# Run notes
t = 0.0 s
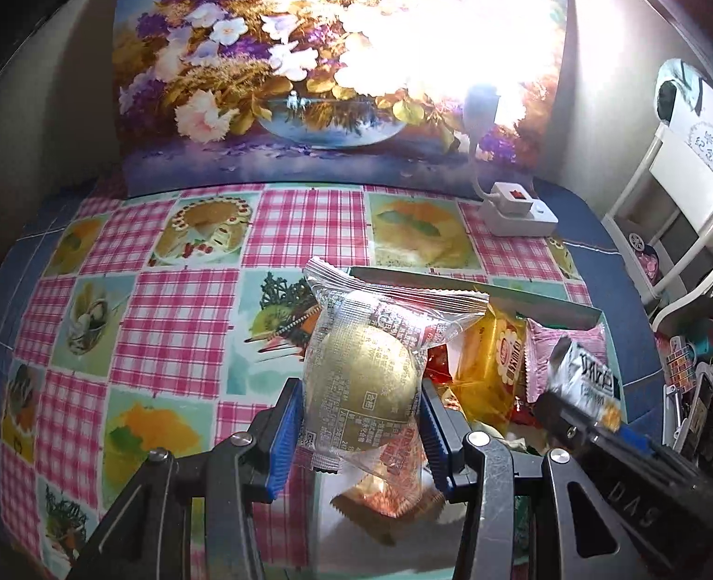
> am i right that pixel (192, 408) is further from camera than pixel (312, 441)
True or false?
true
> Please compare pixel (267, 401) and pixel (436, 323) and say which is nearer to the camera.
pixel (436, 323)
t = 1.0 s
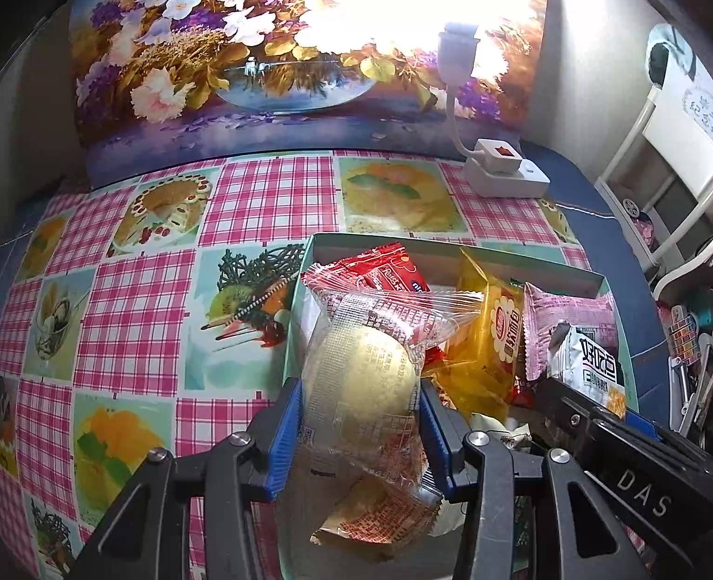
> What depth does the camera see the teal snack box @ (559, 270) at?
213 millimetres
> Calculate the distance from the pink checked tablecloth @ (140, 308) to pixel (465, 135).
382 millimetres
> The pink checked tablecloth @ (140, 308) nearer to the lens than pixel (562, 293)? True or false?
true
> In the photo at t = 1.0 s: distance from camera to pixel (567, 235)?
277 millimetres
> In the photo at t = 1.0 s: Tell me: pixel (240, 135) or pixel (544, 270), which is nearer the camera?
pixel (544, 270)
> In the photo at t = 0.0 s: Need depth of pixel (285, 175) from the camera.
329 millimetres
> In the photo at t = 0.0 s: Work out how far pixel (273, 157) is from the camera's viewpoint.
313 millimetres
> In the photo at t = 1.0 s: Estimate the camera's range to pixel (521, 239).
257 millimetres
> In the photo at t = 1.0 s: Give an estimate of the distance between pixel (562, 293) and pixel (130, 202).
479 millimetres
